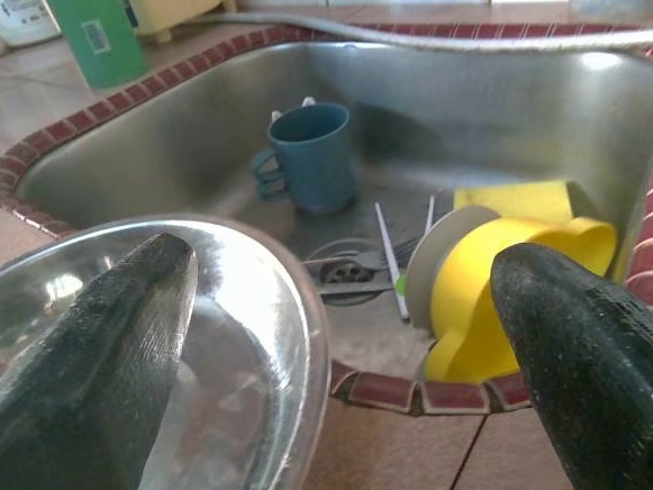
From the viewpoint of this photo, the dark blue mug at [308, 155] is 0.421 meters away.
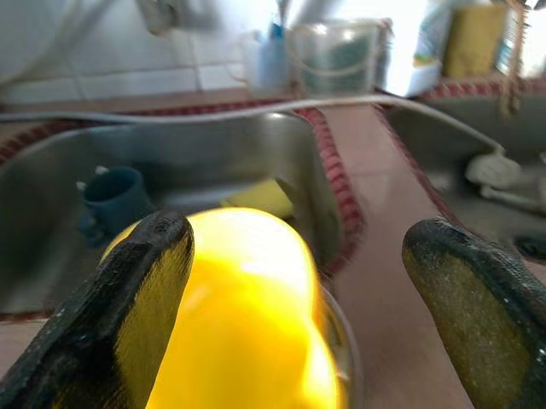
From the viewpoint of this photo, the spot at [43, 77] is 0.531 meters away.
